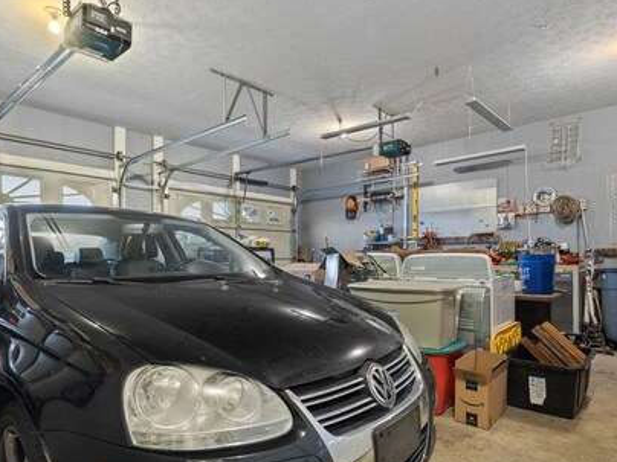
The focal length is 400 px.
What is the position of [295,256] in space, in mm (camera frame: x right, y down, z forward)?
(-292, 619, 8713)

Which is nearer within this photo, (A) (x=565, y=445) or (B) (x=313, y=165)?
(A) (x=565, y=445)

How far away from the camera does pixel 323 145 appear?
7.13 metres

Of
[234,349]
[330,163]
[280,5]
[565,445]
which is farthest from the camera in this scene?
[330,163]

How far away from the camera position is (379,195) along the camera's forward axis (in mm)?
7757

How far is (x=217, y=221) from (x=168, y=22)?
415 centimetres

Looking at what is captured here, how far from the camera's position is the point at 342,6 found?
328 cm

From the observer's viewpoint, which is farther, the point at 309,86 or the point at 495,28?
the point at 309,86

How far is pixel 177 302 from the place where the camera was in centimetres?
128

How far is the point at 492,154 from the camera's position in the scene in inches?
233

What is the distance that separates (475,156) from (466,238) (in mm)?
1416

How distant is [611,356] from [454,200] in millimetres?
3165

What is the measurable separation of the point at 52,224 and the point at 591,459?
290cm

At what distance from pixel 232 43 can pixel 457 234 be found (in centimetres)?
467

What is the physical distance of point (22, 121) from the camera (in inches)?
203

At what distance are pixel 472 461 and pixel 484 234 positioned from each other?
16.2ft

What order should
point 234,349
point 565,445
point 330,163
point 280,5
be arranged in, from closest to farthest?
1. point 234,349
2. point 565,445
3. point 280,5
4. point 330,163

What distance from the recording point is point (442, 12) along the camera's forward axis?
3372mm

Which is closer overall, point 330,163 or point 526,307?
point 526,307

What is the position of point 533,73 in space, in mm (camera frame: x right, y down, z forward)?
(2433, -1668, 4506)

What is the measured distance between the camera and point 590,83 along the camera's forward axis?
478 centimetres

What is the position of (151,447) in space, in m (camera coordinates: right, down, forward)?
(-0.34, 0.48, 0.82)

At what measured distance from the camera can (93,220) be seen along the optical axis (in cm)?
185
